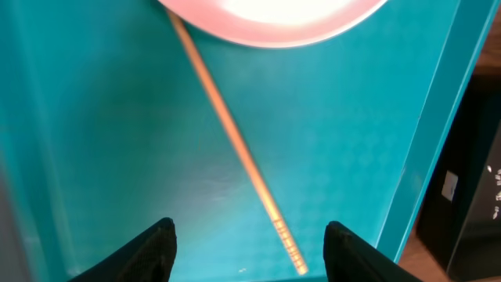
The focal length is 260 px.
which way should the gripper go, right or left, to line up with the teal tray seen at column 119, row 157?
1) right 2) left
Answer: 2
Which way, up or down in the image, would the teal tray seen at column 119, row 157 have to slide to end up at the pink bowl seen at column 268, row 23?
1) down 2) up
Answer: 2
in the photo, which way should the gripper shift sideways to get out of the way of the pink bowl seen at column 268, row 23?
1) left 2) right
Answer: 1
